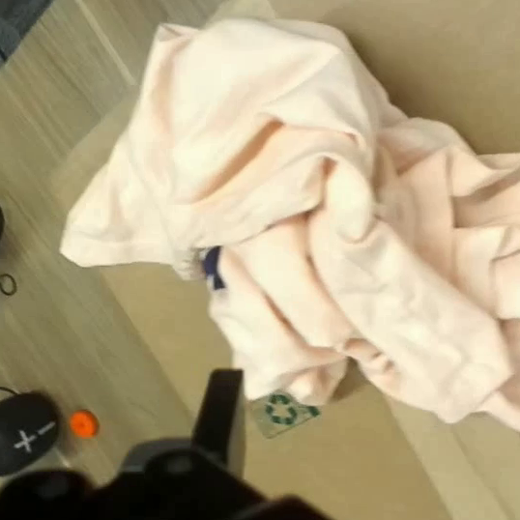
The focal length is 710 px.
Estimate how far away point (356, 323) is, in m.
0.362
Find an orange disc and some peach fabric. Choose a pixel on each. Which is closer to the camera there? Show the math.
Orange disc: at (86, 425), depth ≈ 97.1 cm
Peach fabric: at (373, 224), depth ≈ 33.0 cm
Compare the depths: 33.0 < 97.1
Closer to the camera: peach fabric
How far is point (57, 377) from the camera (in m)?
0.978
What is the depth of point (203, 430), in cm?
12.9
